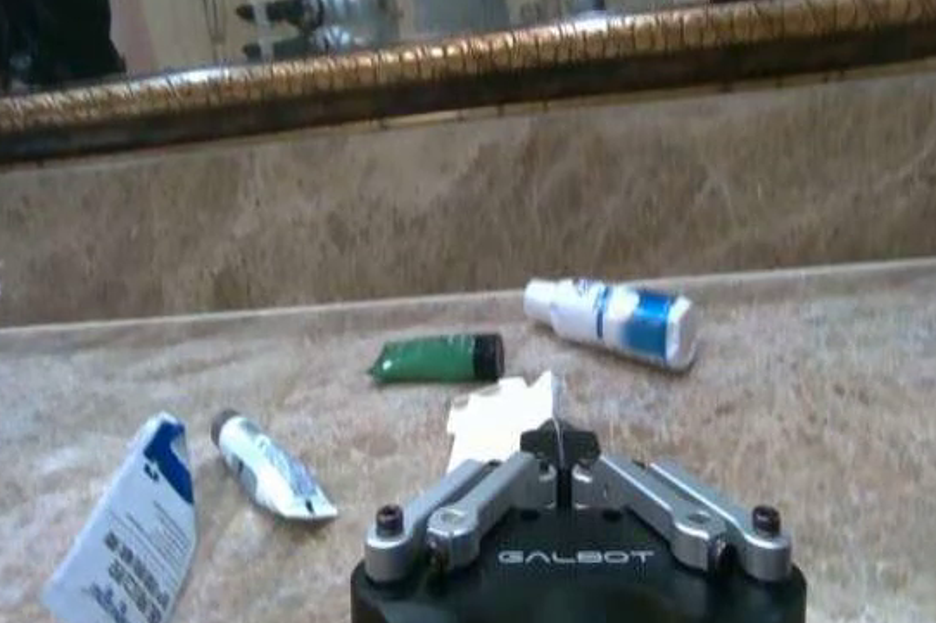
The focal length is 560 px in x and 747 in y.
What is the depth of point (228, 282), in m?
0.55
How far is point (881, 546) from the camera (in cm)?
25.4
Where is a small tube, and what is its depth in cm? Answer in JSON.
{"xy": [268, 465], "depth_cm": 32.7}
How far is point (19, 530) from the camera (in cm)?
33.4
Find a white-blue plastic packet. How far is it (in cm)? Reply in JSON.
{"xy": [130, 535], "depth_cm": 27.0}
